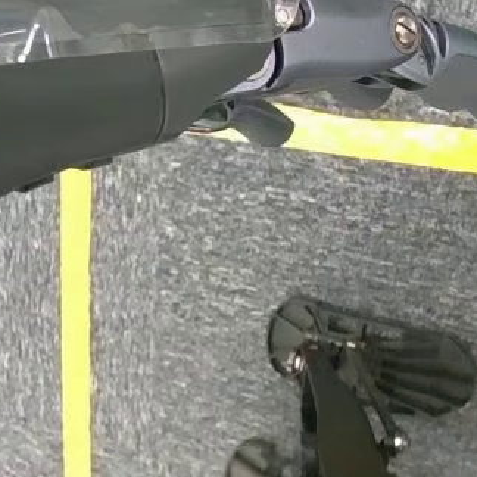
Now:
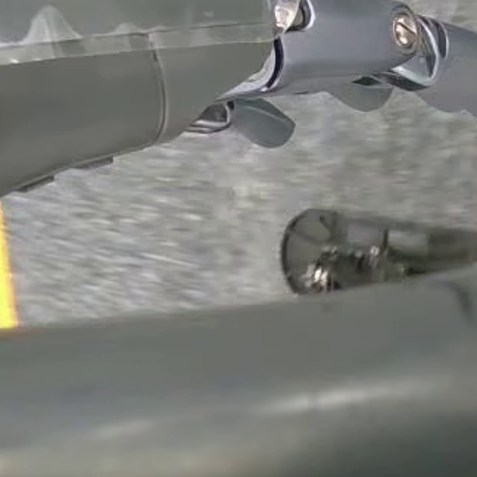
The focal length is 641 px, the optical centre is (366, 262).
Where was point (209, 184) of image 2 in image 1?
[131, 263]
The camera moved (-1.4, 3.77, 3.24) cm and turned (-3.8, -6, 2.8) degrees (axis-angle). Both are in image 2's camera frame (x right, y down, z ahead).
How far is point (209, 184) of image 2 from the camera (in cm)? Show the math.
Same point in image 1: (131, 263)
Lens distortion: small
Corrected for the turn = (131, 263) rotated by (3.8, 6, -2.8) degrees = (204, 231)
Disparity in y = 231 − 184 = 47 px
Pixels from centre = 231 − 262 = -31 px
Depth = (focal length × move down − pixels from centre × move ahead) ÷ disparity = (641 × 3.77 − (-31) × 3.24) ÷ 47 = (2416.57 − (-100.44)) ÷ 47 = 2517.01 ÷ 47 = 53.6 cm
